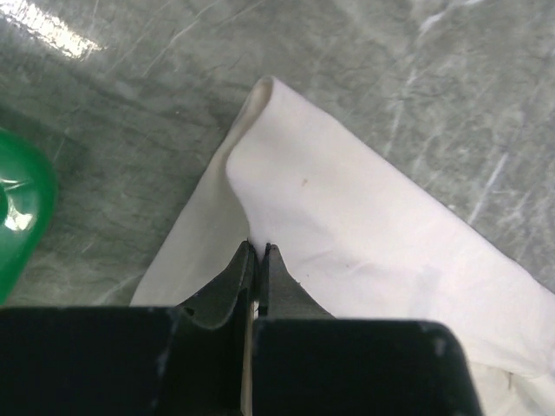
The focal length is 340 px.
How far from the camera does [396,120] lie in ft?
0.71

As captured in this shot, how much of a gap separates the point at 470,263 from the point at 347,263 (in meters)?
0.14

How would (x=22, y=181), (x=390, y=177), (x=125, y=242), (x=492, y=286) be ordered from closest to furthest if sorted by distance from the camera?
(x=22, y=181), (x=125, y=242), (x=390, y=177), (x=492, y=286)

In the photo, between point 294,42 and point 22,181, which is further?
point 294,42

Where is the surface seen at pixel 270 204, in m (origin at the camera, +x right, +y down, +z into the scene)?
(-0.003, -0.003, 0.194)

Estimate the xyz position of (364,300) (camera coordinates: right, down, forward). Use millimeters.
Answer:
(66, 67, 251)

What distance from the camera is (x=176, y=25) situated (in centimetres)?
14.6

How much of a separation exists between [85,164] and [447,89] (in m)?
0.22

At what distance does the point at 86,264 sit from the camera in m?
0.16

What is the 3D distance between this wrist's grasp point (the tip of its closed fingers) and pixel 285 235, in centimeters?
5.8

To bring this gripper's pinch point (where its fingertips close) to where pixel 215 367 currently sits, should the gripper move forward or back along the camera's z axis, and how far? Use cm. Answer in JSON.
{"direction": "back", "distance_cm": 9.5}

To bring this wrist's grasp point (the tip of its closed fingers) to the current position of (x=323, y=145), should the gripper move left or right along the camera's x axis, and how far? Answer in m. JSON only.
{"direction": "right", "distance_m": 0.033}

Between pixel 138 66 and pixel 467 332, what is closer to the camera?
pixel 138 66

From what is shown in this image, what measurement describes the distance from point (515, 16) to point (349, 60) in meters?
0.14

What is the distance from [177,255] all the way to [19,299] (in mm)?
72

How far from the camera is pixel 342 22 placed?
0.18 metres

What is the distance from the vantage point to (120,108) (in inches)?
5.80

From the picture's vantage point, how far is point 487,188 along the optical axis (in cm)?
28.2

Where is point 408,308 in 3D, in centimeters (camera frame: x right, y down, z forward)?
(10.8, 8.1, 27.7)

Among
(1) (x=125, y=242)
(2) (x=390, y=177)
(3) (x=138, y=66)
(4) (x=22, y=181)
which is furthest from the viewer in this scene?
(2) (x=390, y=177)

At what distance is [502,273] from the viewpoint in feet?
1.06

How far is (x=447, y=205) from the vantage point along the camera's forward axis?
266 mm

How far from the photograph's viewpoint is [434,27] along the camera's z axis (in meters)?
0.21

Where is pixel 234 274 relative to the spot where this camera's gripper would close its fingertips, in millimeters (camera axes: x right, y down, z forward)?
(-7, 2, -45)

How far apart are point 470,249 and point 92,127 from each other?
294 millimetres

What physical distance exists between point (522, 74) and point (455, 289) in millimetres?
181

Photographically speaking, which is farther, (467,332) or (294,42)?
(467,332)
